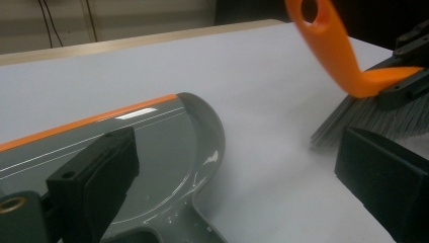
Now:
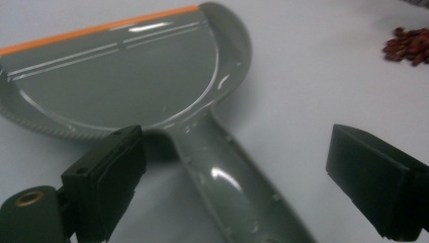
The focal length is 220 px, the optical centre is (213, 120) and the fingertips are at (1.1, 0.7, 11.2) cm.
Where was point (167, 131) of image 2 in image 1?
[151, 224]
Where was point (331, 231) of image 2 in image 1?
out of view
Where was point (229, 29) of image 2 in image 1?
[204, 115]
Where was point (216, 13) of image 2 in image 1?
[191, 101]
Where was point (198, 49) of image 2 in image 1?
[179, 134]
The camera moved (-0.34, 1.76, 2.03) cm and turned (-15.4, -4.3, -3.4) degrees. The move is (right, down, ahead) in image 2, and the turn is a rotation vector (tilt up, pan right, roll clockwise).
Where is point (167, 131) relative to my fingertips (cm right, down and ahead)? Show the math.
In image 1: (151, 224)
Lens distortion: small
Corrected for the turn = (151, 224) rotated by (15.4, 4.3, 3.4) degrees = (169, 154)
Parallax in y = 154 - 131 = 23 px
Pixels from centre = 154 - 120 = 34 px
Depth = (focal length * move down - pixels from centre * move ahead) / parallax = (220 * 1.76 - 34 * 2.03) / 23 = (387.2 - 69.02) / 23 = 318.18 / 23 = 13.8 cm
Right of the camera = (x - centre x) * depth / focal length = (167 - 213) * 13.8 / 220 = -2.9 cm
Down from the camera = (y - centre y) * depth / focal length = (131 - 120) * 13.8 / 220 = 0.7 cm
From the fingertips = (right, down, depth) - fingertips = (-2.9, 0.7, 13.8) - (1.1, 0.7, 11.2) = (-4.0, 0.0, 2.6) cm
Between the fingers? no
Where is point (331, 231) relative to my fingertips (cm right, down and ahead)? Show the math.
In image 1: out of view, so can't triangulate
Estimated depth ~ 11.9 cm
Right of the camera = (x - centre x) * depth / focal length = (331 - 213) * 11.9 / 220 = 6.4 cm
Down from the camera = (y - centre y) * depth / focal length = (231 - 120) * 11.9 / 220 = 6.0 cm
From the fingertips = (right, down, depth) - fingertips = (6.4, 6.0, 11.9) - (1.1, 0.7, 11.2) = (5.3, 5.3, 0.7) cm
Between the fingers? no
